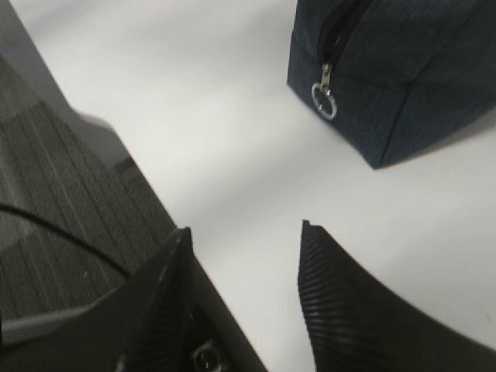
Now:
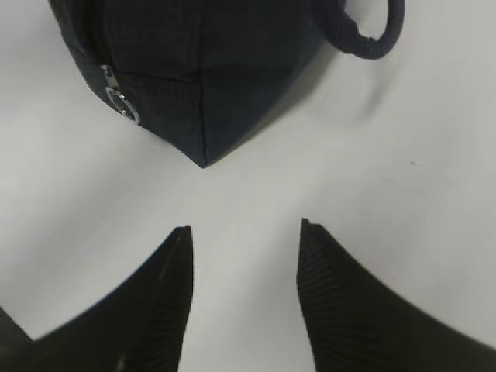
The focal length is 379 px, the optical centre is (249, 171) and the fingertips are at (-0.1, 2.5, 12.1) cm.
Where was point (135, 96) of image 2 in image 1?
[339, 94]
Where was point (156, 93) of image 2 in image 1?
[361, 95]
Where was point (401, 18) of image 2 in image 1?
out of view
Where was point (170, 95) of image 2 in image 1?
[373, 99]
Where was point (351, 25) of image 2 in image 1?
out of view
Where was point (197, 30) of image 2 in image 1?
[437, 49]
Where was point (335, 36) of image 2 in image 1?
out of view
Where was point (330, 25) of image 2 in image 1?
out of view
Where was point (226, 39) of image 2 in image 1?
[458, 60]
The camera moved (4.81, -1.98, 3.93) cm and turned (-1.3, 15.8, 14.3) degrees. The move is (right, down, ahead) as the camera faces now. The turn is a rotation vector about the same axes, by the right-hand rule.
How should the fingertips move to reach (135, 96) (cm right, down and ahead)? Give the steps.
In image 1: (339, 94)
Lens distortion: small
Corrected for the turn = (339, 94) rotated by (1.3, -15.8, -14.3) degrees = (212, 80)
Shift in x = 212 - 135 = 77 px
Pixels from centre = 212 - 249 = -37 px
Depth = (focal length * move right - pixels from centre * move ahead) / shift = (379 * 4.81 - (-37) * 3.93) / 77 = (1822.99 - (-145.41)) / 77 = 1968.4 / 77 = 25.6 cm
Right of the camera = (x - centre x) * depth / focal length = (135 - 249) * 25.6 / 379 = -7.7 cm
Down from the camera = (y - centre y) * depth / focal length = (96 - 171) * 25.6 / 379 = -5.1 cm
Offset = (right, down, depth) - fingertips = (-7.7, -5.1, 25.6) - (-0.1, 2.5, 12.1) = (-7.6, -7.6, 13.5) cm
Between the fingers? no
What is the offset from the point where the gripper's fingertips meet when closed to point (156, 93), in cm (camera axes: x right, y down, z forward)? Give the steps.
In image 1: (361, 95)
Lens distortion: small
Corrected for the turn = (361, 95) rotated by (1.3, -15.8, -14.3) degrees = (232, 77)
Shift in x = 232 - 156 = 76 px
Pixels from centre = 232 - 249 = -17 px
Depth = (focal length * move right - pixels from centre * move ahead) / shift = (379 * 4.81 - (-17) * 3.93) / 76 = (1822.99 - (-66.81)) / 76 = 1889.8 / 76 = 24.9 cm
Right of the camera = (x - centre x) * depth / focal length = (156 - 249) * 24.9 / 379 = -6.1 cm
Down from the camera = (y - centre y) * depth / focal length = (93 - 171) * 24.9 / 379 = -5.1 cm
Offset = (right, down, depth) - fingertips = (-6.1, -5.1, 24.9) - (-0.1, 2.5, 12.1) = (-6.0, -7.6, 12.8) cm
Between the fingers? no
